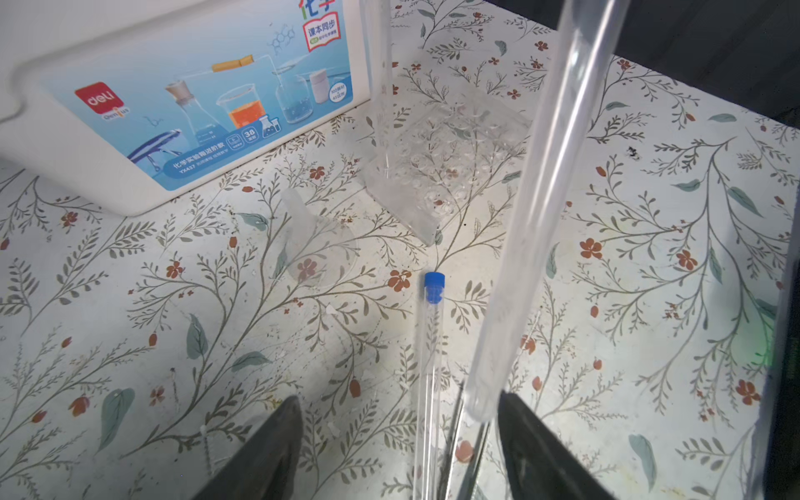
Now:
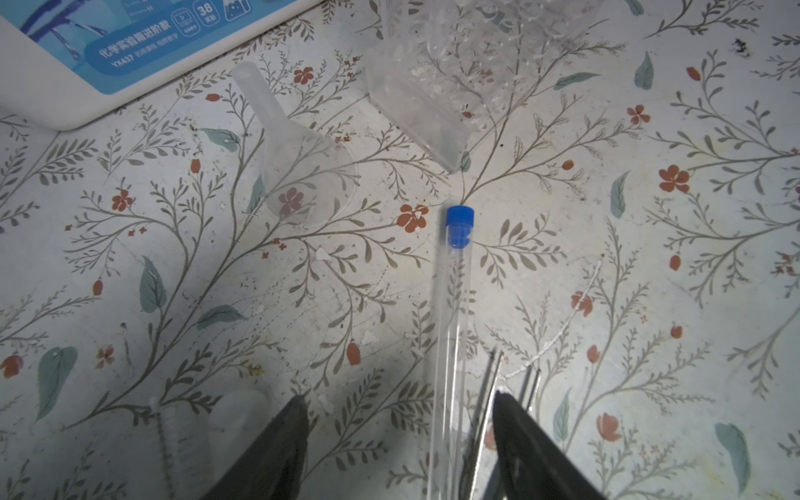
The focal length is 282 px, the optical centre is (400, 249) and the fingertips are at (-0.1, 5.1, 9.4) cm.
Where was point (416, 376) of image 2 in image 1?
[404, 404]
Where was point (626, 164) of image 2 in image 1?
[556, 238]
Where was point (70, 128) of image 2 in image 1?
[136, 214]
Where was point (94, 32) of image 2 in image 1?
[173, 154]
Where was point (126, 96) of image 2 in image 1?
[182, 190]
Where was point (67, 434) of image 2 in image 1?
[123, 461]
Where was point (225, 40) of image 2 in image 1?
[260, 149]
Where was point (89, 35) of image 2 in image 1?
[170, 156]
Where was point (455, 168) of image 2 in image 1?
[430, 242]
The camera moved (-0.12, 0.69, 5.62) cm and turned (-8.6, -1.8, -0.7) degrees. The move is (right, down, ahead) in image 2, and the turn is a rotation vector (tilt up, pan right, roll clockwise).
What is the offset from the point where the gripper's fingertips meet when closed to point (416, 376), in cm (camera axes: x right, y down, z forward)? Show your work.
In image 1: (404, 404)
Lens distortion: small, but non-square pixels can throw off triangulation
Depth by eye ≈ 14.7 cm
Right of the camera ≈ 0.9 cm
Down from the camera ≈ 6.2 cm
From the fingertips = (right, down, depth) - fingertips = (0.9, 6.2, 14.7) - (-0.1, 5.1, 9.4) = (1.0, 1.1, 5.3) cm
Between the fingers? no
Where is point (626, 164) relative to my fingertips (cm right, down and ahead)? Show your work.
In image 1: (556, 238)
Lens distortion: small
Corrected for the turn = (556, 238) rotated by (8.6, 1.8, 0.7) degrees = (571, 196)
Disparity in x = 571 - 626 = -55 px
Pixels from centre = 571 - 400 = 171 px
Depth = (focal length * move right - pixels from centre * move ahead) / disparity = (282 * (-0.12) - 171 * 5.62) / (-55) = (-33.84 - 961.02) / (-55) = -994.86 / (-55) = 18.1 cm
Right of the camera ≈ 14.6 cm
Down from the camera ≈ -5.1 cm
From the fingertips = (right, down, depth) - fingertips = (14.6, -5.1, 18.1) - (-0.1, 5.1, 9.4) = (14.7, -10.2, 8.7) cm
Between the fingers? no
